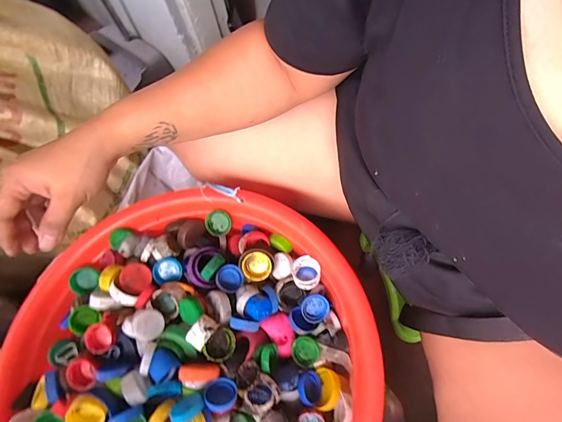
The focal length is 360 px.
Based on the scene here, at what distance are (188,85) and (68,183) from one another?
0.443ft

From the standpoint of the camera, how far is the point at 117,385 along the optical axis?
0.37m

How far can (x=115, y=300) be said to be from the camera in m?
0.41

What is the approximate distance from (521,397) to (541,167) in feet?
0.70

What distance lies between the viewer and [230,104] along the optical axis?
1.201 ft

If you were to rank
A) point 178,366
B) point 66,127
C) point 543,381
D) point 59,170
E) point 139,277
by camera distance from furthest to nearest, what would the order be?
1. point 66,127
2. point 139,277
3. point 178,366
4. point 59,170
5. point 543,381

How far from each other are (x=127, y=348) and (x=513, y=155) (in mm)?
400

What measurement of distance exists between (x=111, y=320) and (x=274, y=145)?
264 mm

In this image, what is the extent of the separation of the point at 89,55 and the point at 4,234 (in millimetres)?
424

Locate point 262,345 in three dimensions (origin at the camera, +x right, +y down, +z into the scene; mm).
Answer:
(-19, 142, 385)

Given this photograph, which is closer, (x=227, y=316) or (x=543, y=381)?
(x=543, y=381)

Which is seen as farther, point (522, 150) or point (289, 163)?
point (289, 163)

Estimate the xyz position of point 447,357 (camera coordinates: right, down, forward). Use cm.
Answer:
(16.9, 14.7, 34.9)

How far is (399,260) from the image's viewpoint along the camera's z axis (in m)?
0.31

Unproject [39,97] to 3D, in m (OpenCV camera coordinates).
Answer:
(-0.391, -0.186, 0.632)

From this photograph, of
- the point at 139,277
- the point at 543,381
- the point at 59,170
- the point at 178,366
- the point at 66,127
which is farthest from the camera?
the point at 66,127

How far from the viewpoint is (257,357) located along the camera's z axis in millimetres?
375

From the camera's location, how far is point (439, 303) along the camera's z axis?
1.134 ft

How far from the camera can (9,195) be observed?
0.33 m

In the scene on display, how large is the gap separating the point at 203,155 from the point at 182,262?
13.6 cm

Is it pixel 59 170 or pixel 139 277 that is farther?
pixel 139 277

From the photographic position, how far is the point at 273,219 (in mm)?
421

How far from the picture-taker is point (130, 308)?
0.41 meters
